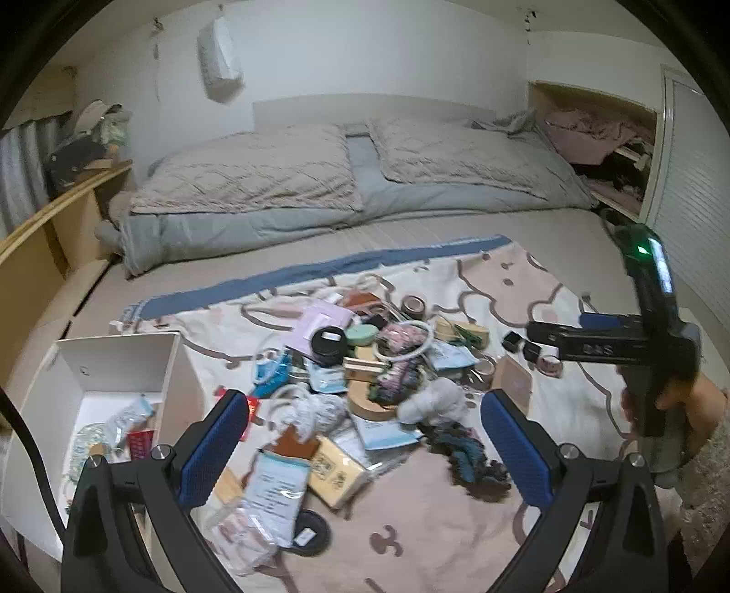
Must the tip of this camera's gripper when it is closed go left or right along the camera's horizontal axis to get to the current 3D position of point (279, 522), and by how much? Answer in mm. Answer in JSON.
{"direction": "left", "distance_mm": 83}

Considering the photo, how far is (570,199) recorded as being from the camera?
3.069 ft

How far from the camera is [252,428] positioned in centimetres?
32.0

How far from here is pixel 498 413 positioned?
0.093 metres

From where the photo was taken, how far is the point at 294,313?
0.470 metres

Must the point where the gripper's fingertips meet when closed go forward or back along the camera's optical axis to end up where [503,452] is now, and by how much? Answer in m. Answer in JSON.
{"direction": "back", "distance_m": 0.045}

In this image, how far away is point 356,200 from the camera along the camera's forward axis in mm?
771

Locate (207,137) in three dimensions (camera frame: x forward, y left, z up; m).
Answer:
(0.827, 0.621, 0.703)

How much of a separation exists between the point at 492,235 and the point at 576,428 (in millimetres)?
601

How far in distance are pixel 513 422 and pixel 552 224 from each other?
104.5cm

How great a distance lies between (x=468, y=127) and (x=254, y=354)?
1.266 meters

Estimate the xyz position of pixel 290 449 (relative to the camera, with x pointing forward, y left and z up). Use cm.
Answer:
(27.0, 7.8, -14.6)

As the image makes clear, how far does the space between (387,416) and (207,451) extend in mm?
254

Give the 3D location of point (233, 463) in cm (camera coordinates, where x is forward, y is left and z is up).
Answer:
(27.8, 15.7, -18.1)

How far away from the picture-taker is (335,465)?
25.3cm

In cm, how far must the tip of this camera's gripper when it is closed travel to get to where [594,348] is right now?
17.2

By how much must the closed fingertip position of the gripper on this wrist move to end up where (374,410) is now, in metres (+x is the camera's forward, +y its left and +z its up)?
(0.170, -0.013, -0.074)

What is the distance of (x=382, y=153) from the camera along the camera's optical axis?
2.850 feet

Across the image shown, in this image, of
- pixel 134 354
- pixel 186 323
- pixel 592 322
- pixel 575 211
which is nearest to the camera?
pixel 592 322

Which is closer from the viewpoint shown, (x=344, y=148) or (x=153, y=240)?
(x=153, y=240)

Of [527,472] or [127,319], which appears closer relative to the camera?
[527,472]

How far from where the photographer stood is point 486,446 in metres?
0.290

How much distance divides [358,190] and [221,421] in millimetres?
804

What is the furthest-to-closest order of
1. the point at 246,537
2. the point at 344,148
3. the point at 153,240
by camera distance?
1. the point at 344,148
2. the point at 153,240
3. the point at 246,537

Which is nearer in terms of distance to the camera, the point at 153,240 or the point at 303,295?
the point at 303,295

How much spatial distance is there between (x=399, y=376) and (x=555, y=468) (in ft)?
0.846

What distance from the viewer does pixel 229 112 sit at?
796 mm
